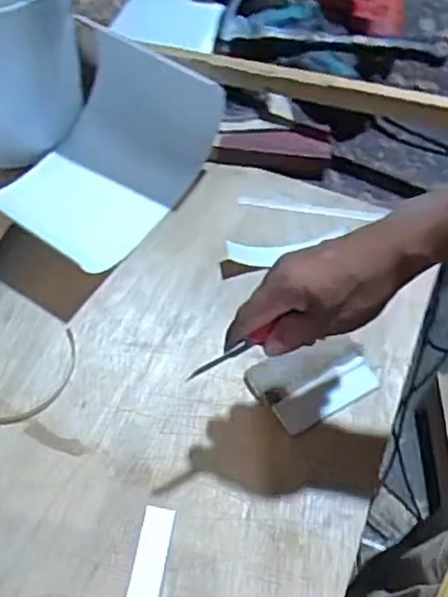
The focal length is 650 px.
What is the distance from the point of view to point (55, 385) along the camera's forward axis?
1.942 feet

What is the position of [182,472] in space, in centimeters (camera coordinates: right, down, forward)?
(-3.6, 15.2, 54.9)

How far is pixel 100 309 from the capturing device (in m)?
0.634

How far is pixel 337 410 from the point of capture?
592 mm

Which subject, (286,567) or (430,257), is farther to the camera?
(286,567)

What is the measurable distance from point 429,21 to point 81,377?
673mm

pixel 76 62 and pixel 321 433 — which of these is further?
pixel 76 62

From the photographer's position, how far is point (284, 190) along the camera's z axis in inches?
29.16

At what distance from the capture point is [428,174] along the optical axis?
77.0 cm

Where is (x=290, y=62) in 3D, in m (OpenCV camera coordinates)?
(0.077, -0.277, 0.812)

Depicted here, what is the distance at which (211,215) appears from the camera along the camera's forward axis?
0.705 meters

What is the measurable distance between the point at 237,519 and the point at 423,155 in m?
0.485

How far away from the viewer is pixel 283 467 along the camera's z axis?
22.04 inches

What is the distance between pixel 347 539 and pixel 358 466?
67 mm

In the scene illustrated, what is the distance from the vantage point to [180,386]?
1.927 feet

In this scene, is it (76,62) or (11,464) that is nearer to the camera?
(11,464)

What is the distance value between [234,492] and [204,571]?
0.235 ft

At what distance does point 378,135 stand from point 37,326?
45.5 cm

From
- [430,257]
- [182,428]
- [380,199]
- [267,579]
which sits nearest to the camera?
[430,257]

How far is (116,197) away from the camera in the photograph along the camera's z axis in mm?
745

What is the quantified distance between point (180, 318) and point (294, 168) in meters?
0.234

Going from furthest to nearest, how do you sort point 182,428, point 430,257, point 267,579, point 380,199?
point 380,199
point 182,428
point 267,579
point 430,257

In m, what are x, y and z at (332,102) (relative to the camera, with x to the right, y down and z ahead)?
(0.118, -0.214, 0.756)
